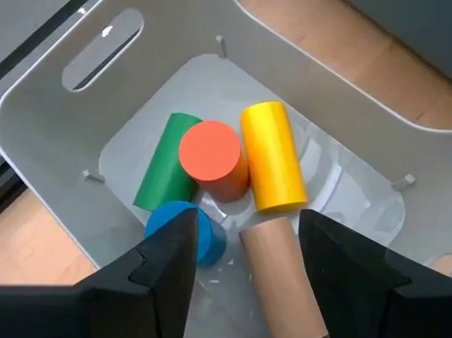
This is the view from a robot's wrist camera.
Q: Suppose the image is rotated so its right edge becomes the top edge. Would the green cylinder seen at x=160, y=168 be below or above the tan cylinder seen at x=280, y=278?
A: below
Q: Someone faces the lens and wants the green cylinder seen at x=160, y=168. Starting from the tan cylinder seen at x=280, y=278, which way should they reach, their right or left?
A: right
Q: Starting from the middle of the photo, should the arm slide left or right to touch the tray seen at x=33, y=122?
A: left
